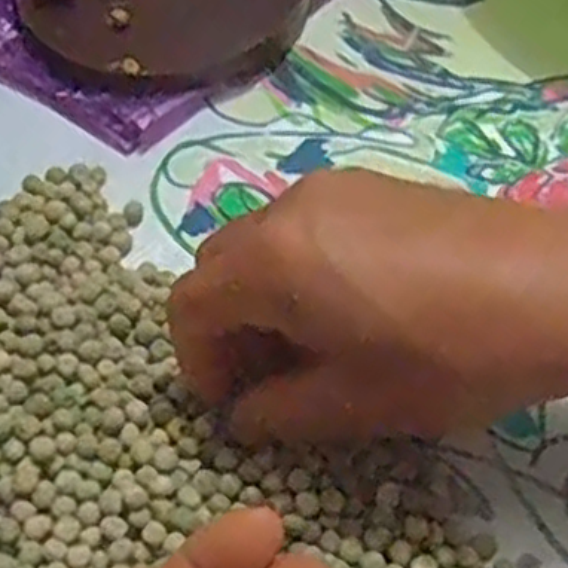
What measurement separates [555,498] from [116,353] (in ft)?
0.468

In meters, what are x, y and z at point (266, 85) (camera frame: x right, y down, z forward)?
(-0.007, -0.079, 0.385)

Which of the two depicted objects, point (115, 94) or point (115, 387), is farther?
point (115, 94)

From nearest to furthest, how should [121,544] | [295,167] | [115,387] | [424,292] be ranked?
[424,292] → [121,544] → [115,387] → [295,167]

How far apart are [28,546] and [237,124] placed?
178 millimetres

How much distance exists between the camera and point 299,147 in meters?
0.366

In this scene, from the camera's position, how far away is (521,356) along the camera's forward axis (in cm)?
22.9

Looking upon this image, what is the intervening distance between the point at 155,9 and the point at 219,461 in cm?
19.7

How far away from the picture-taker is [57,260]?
0.330 m

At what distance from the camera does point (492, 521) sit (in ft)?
0.935

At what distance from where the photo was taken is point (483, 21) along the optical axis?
401 millimetres

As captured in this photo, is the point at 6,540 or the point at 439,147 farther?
the point at 439,147

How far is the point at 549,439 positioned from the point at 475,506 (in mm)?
33

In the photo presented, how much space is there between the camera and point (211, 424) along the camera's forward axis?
0.292m

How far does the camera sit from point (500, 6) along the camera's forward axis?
15.86 inches

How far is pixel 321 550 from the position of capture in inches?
10.86

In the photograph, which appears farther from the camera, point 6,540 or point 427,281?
point 6,540

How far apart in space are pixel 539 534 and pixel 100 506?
12.8 cm

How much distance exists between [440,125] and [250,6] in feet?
0.310

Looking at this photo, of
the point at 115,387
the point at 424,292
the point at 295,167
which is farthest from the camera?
the point at 295,167

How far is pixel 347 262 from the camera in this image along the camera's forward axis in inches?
9.30

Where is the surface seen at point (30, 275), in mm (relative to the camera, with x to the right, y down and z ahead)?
(-84, -3, 318)

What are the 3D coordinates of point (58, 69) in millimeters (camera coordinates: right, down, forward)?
(-88, -84, 381)
